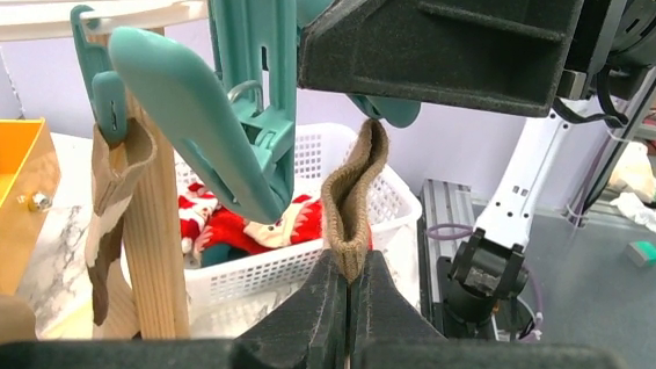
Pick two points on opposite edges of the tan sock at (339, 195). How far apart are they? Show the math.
True span ≈ 1.3 cm
Edge pixels: (321, 192), (366, 201)
Span in the image = sqrt((366 - 321)^2 + (201 - 192)^2) = 46 px
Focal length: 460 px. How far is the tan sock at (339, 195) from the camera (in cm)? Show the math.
Depth = focal length * true span / span in the image = 460 * 1.3 / 46 = 13.0 cm
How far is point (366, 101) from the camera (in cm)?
12.5
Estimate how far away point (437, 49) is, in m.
0.121
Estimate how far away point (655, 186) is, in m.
1.022
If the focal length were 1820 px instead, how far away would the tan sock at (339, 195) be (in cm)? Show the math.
Depth = focal length * true span / span in the image = 1820 * 1.3 / 46 = 51.4 cm
